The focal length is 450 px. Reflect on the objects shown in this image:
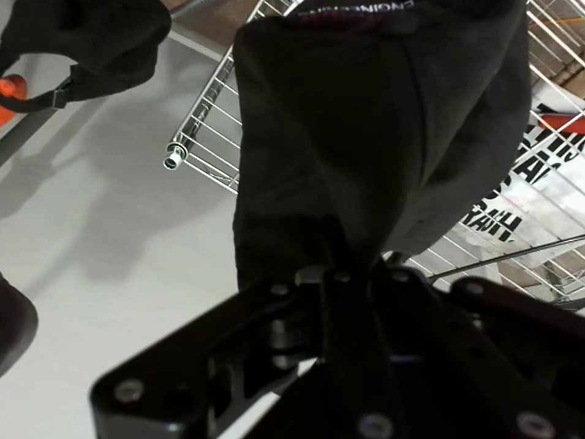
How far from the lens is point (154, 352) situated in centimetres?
9.4

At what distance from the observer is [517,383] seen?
0.264 feet

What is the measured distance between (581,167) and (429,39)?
828mm

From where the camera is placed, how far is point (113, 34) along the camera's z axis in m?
0.44

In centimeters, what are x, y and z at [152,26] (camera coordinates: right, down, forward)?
(-15.4, -21.1, 48.3)

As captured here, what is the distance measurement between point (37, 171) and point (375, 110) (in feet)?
2.86

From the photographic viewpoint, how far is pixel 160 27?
49.6 cm

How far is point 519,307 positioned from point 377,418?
0.06 meters

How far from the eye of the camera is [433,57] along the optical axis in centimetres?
14.5

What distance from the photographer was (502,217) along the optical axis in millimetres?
909

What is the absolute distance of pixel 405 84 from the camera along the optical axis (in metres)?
0.14

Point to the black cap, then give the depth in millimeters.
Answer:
(380, 114), 144 millimeters

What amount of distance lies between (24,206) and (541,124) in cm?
90.6

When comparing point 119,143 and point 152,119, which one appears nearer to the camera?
point 119,143

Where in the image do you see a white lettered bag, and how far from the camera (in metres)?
[576,182], 0.855 metres

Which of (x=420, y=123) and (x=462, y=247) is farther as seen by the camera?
(x=462, y=247)

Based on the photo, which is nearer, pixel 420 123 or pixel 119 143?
pixel 420 123

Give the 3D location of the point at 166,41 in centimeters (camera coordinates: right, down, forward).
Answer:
(-38.8, -54.6, 136.4)

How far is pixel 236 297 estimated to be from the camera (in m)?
0.12
